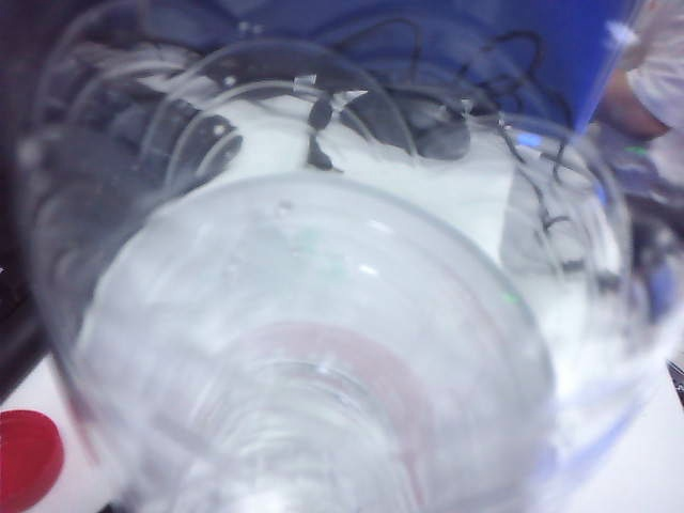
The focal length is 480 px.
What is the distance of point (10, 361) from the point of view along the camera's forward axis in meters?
0.169

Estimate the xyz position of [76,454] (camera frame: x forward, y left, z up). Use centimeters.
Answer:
(16.2, 9.1, -6.6)

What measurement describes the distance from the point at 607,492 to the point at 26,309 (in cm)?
27.4

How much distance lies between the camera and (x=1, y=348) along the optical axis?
169mm

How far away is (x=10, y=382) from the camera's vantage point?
16.9 centimetres

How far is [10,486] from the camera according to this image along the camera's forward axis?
0.142 metres

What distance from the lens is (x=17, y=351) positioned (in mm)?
173

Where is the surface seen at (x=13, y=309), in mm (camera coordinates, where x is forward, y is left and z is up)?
(179, 124, -19)

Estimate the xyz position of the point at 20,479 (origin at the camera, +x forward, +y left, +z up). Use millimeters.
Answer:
(144, 98, -66)

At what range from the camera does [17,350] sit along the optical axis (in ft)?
0.568

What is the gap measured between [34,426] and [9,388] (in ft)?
0.079

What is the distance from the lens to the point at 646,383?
0.305 meters

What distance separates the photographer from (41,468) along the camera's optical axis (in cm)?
14.7

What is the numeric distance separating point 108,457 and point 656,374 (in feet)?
1.025

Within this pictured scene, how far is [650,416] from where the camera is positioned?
28.4 cm
